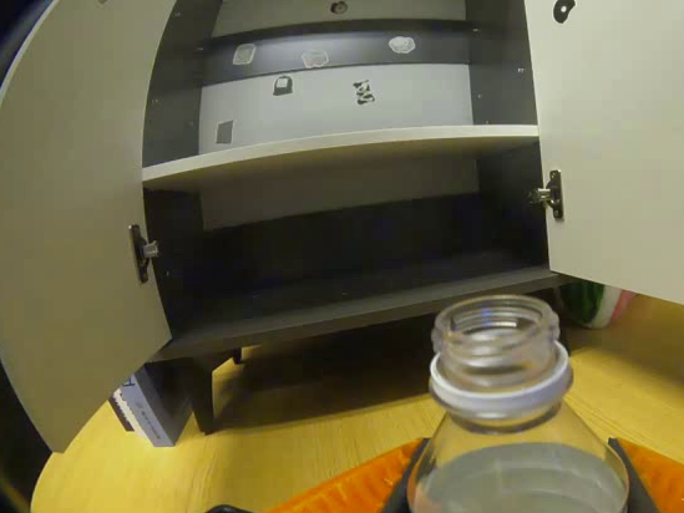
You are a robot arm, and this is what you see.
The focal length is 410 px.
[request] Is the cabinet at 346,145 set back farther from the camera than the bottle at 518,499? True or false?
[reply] true
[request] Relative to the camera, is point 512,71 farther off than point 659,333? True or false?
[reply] true
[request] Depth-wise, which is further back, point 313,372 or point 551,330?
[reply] point 313,372
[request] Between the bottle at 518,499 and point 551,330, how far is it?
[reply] about 0.055 meters
